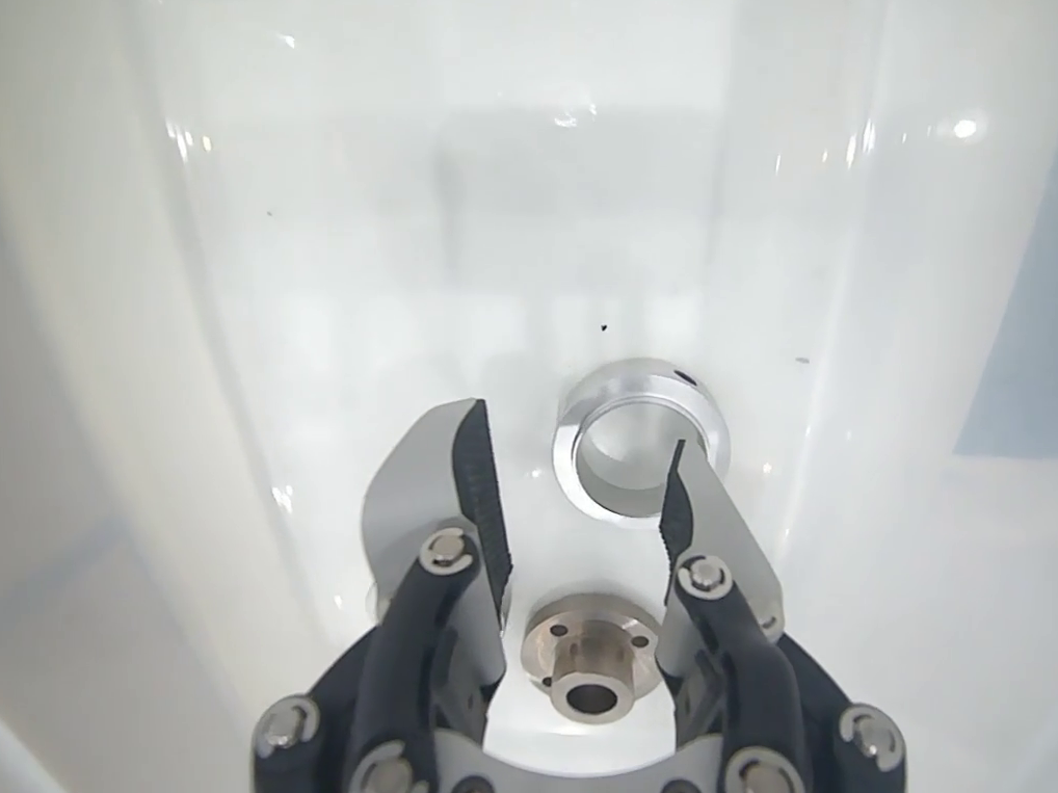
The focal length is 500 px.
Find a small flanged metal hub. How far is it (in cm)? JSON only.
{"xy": [590, 661], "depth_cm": 17.0}
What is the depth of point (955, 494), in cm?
15.4
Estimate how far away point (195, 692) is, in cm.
21.0
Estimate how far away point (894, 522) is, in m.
0.16
